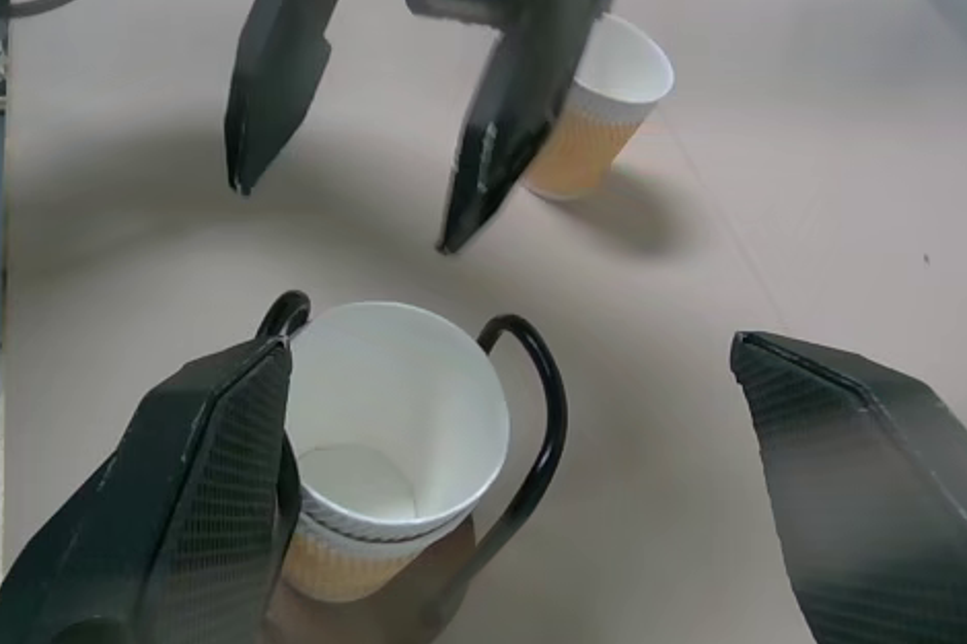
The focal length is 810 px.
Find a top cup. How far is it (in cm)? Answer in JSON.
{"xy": [398, 420], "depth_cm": 28.2}
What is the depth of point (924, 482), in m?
0.067
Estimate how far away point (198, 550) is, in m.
0.068
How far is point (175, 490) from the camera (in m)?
0.066
